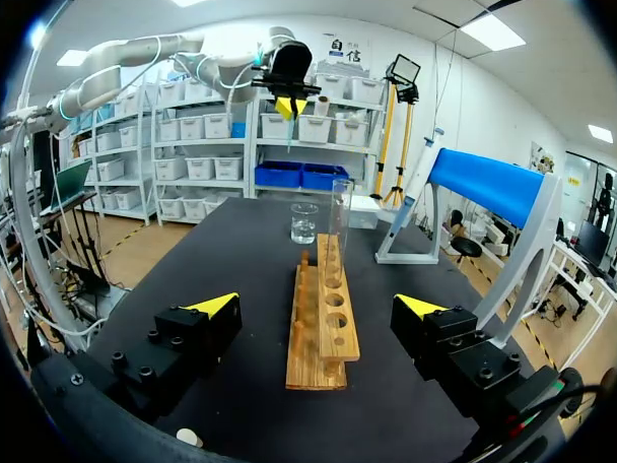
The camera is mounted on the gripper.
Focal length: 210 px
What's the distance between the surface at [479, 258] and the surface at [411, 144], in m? 1.634 metres
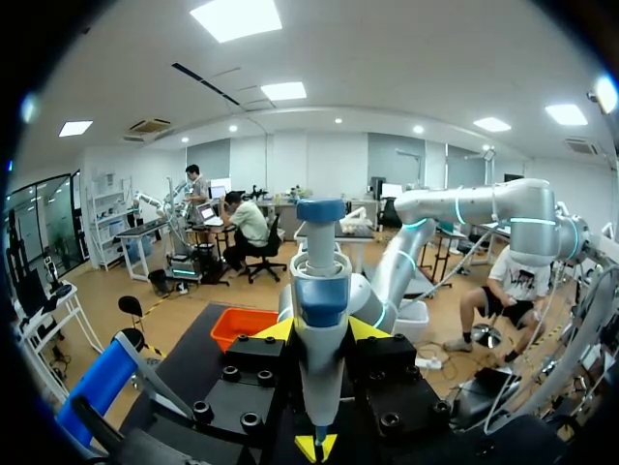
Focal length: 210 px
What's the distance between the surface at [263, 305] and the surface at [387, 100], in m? 3.501 metres
